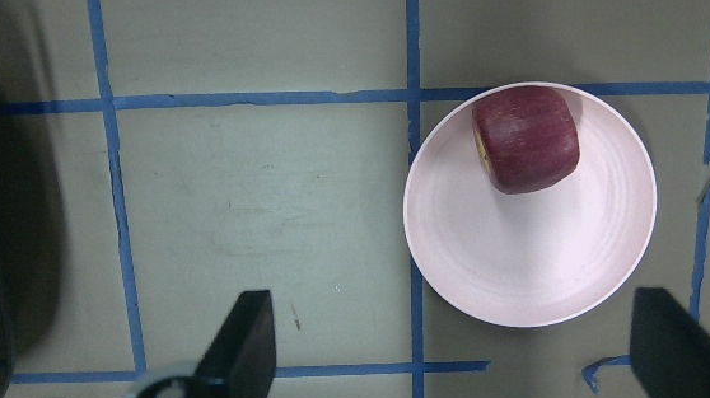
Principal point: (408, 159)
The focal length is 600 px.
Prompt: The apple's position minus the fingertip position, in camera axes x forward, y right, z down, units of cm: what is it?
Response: (23.9, 6.5, -6.1)

